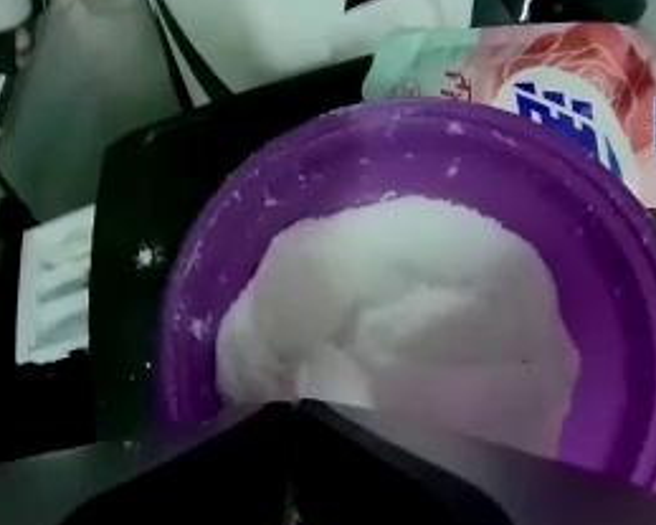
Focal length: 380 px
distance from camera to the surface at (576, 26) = 6.7 inches.
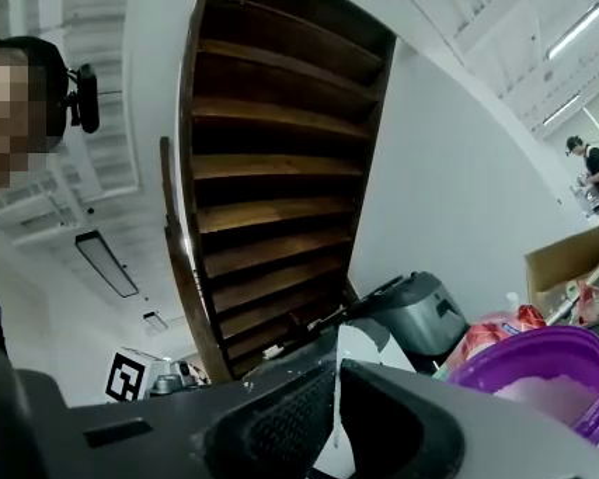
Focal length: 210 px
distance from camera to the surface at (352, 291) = 78.1 inches.
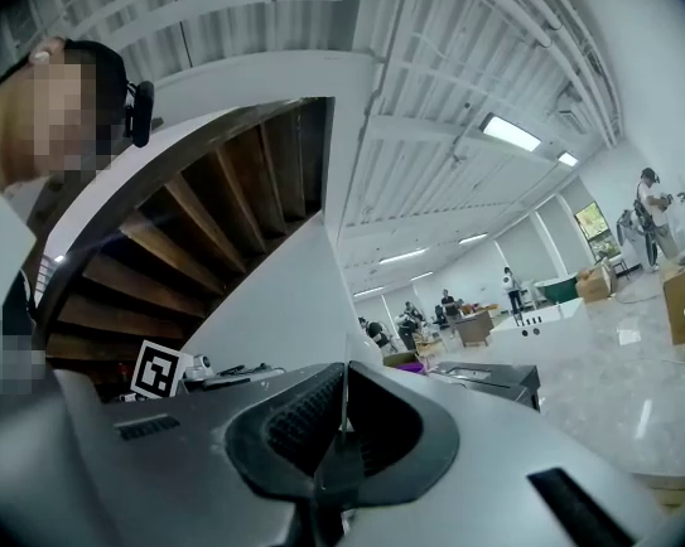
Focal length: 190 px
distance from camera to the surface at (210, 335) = 59.2 inches.
